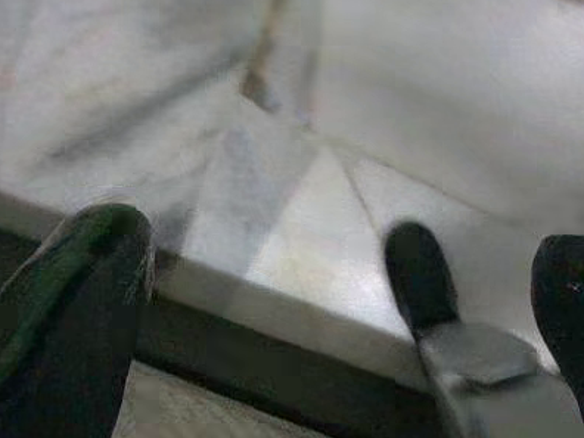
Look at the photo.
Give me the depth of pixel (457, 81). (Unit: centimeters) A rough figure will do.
64
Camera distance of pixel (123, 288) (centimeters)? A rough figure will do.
9
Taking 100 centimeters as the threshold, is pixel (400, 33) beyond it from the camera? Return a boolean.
false
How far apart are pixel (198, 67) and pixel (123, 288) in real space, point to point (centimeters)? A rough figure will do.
63
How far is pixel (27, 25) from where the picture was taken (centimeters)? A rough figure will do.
72
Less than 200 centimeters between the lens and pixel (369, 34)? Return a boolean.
true
